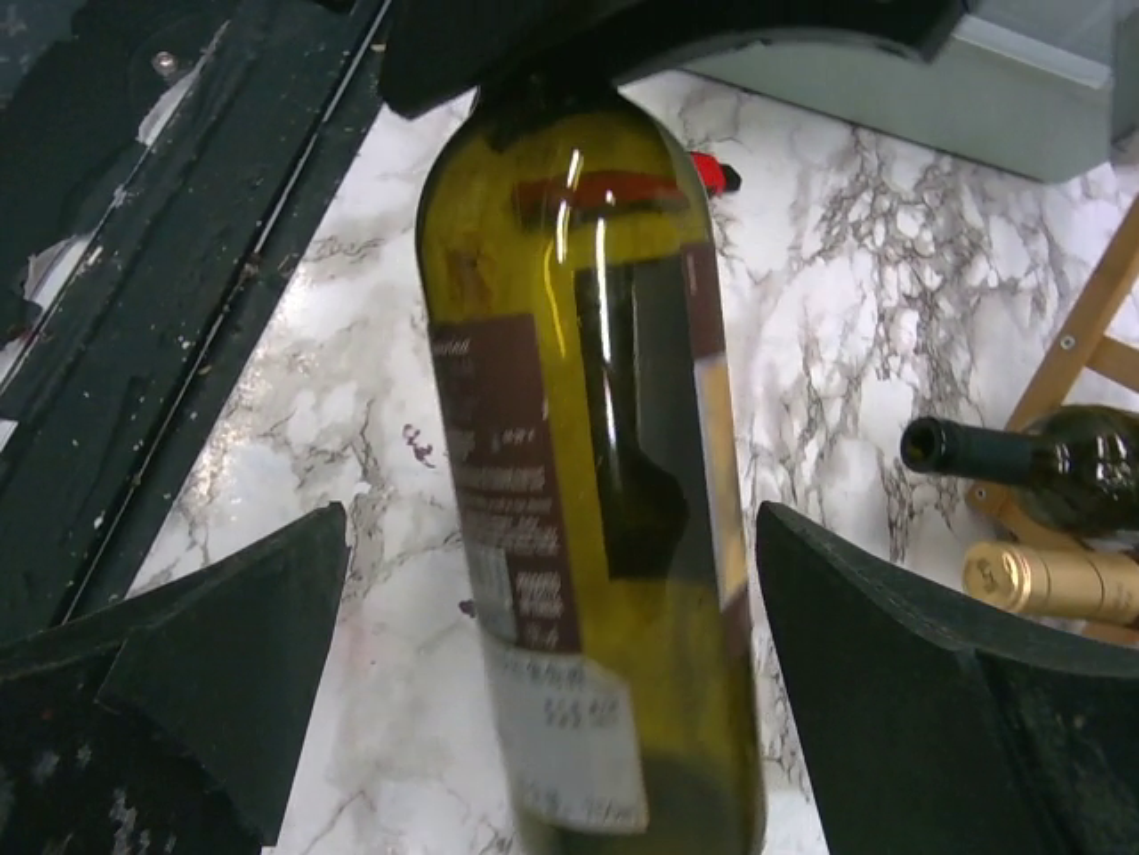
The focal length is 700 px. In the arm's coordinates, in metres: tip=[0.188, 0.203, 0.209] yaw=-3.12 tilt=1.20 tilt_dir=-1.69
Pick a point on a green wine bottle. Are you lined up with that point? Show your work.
Green wine bottle: pixel (563, 230)
Going straight down, the gripper lands at: (540, 528)
Offset right in the picture ≈ -0.003 m
Offset up in the picture ≈ 0.059 m
Picture right, in the arm's axes = (cos(yaw), sin(yaw)) = (cos(-3.12), sin(-3.12)) = (-1.000, -0.022)
Picture up, in the arm's axes = (-sin(yaw), cos(yaw)) = (0.022, -1.000)
Move = offset right · picture right + offset up · picture up = -0.003 · (-1.000, -0.022) + 0.059 · (0.022, -1.000) = (0.004, -0.059) m
Target = tip + move = (0.188, 0.203) + (0.004, -0.059) = (0.192, 0.144) m
Distance to move = √(0.004² + (-0.059)²) = 0.059 m
Lined up (within 0.02 m)? 0.059 ≥ 0.02, so no
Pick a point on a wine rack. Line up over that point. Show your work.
Wine rack: pixel (1081, 346)
Going straight down, the gripper lands at: (540, 528)
Offset right in the picture ≈ 0.347 m
Offset up in the picture ≈ 0.136 m
Picture right, in the arm's axes = (cos(yaw), sin(yaw)) = (cos(-3.12), sin(-3.12)) = (-1.000, -0.022)
Picture up, in the arm's axes = (-sin(yaw), cos(yaw)) = (0.022, -1.000)
Move = offset right · picture right + offset up · picture up = 0.347 · (-1.000, -0.022) + 0.136 · (0.022, -1.000) = (-0.344, -0.144) m
Target = tip + move = (0.188, 0.203) + (-0.344, -0.144) = (-0.156, 0.059) m
Distance to move = √((-0.344)² + (-0.144)²) = 0.373 m
Already lined up (within 0.02 m)? 0.373 ≥ 0.02, so no
